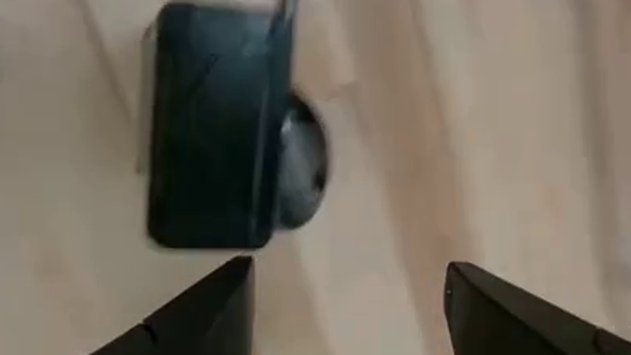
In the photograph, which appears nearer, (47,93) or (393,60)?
(47,93)

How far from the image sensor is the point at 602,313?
29.5 cm

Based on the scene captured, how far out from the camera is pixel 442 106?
0.233 m

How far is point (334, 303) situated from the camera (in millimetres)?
235

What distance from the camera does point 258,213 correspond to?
126mm

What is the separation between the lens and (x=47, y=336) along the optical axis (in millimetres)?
195

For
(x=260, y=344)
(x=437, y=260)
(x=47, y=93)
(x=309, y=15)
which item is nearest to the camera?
(x=47, y=93)

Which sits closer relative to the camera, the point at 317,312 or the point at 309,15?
the point at 309,15

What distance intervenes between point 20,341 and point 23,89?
9.3 centimetres

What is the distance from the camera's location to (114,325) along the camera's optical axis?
203mm

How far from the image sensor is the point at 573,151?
0.864ft

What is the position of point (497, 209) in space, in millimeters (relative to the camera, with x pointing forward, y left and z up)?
(255, -88, -16)

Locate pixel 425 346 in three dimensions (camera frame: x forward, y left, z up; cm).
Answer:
(25.8, -5.4, -8.3)

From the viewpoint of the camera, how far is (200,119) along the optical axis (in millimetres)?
117

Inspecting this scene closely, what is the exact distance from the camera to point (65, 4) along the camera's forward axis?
17.6 centimetres

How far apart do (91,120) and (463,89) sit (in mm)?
154

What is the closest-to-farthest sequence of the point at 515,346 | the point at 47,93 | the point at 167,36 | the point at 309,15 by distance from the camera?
1. the point at 515,346
2. the point at 167,36
3. the point at 47,93
4. the point at 309,15

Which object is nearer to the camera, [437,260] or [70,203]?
[70,203]

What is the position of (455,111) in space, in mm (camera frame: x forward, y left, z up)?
(236, -62, 29)

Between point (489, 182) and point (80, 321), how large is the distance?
188 millimetres

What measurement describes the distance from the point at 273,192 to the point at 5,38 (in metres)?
0.114

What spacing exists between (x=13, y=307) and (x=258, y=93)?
0.138 metres
